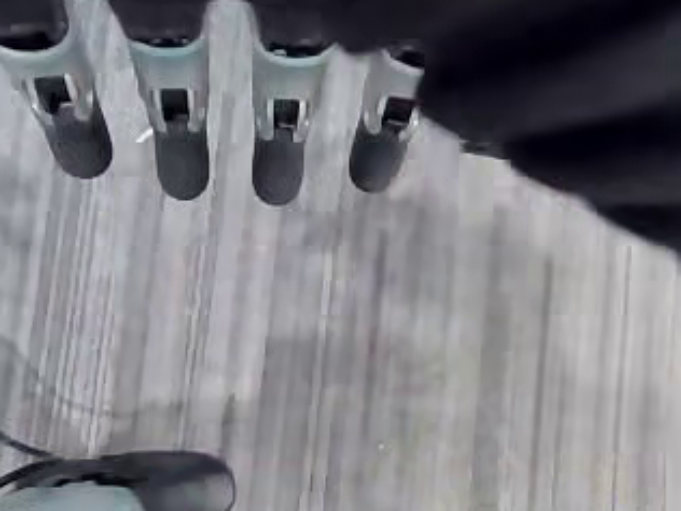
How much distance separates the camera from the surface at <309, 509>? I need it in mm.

roughly 599mm

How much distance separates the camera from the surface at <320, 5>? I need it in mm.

roughly 83mm

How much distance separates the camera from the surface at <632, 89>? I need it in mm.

roughly 82mm

